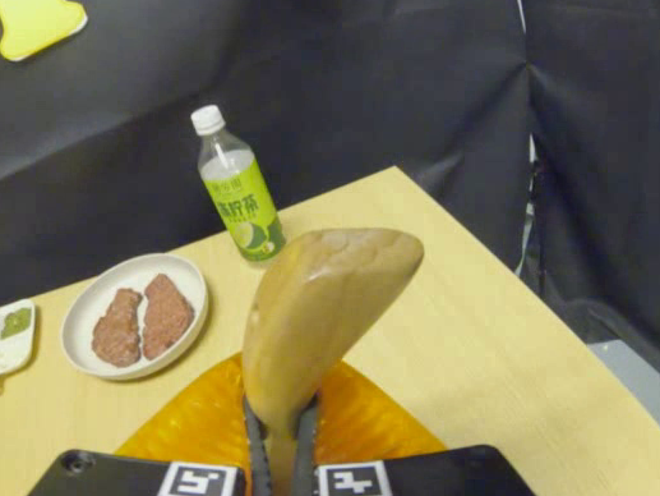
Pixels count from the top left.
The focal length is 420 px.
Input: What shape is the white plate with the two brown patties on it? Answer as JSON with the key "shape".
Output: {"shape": "round"}
Input: which one is more distant the spot at <499, 234> or the spot at <331, 436>
Use a full sentence.
Output: Between the spot at <499, 234> and the spot at <331, 436>, the object deeper in the scene is the spot at <499, 234>.
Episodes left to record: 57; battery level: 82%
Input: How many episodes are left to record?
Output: There are 57 episodes left to record.
Input: What's the z-distance of the spot at <0, 242> from the camera? Tell me briefly.
Output: The depth at the spot at <0, 242> is 0.541 metres.
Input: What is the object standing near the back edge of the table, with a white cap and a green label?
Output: It is a plastic drink bottle.
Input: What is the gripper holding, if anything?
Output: The gripper is holding a smooth, tan object that looks like wood and has a wide, curved upper end.
